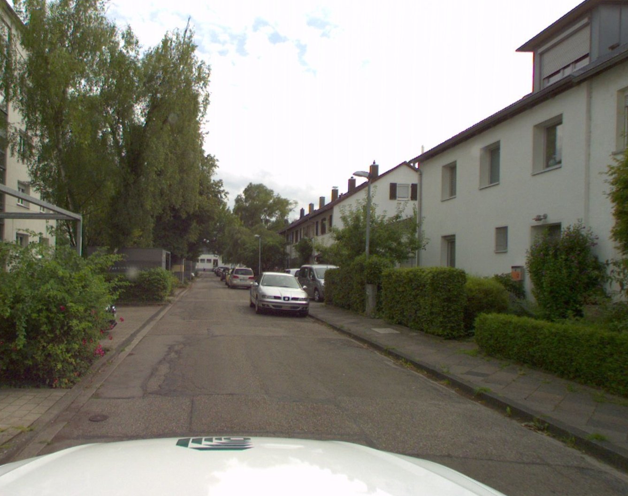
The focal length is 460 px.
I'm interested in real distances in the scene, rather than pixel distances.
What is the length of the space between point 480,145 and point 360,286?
19.8 feet

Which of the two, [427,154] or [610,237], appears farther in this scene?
[427,154]

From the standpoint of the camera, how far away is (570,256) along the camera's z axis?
1205cm

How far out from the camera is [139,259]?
18.7 m

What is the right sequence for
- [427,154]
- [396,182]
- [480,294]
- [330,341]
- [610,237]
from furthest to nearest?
[396,182] > [427,154] > [480,294] > [330,341] > [610,237]

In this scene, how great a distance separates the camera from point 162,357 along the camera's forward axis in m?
7.37

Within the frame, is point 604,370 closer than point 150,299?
Yes

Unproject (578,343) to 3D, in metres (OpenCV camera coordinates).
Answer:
(3.32, 1.26, 6.95)

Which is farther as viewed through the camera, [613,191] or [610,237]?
[613,191]

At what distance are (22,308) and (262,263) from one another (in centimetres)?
4606

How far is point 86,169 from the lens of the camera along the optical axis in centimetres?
1683

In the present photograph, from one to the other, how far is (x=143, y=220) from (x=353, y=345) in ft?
34.8

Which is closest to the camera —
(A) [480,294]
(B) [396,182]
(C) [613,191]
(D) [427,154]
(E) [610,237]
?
(E) [610,237]

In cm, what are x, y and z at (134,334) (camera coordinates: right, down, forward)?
(-403, 192, 948)

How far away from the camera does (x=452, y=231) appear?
1823cm

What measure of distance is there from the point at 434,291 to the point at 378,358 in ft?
9.71

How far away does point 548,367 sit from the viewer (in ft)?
24.8

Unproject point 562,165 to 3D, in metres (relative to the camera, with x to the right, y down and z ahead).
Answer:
(5.90, -2.00, 13.25)

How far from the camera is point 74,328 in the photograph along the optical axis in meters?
5.80

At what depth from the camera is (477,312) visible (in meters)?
11.1

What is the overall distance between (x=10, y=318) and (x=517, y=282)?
13041 millimetres

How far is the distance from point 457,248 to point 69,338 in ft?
48.4

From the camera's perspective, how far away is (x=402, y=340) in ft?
33.4
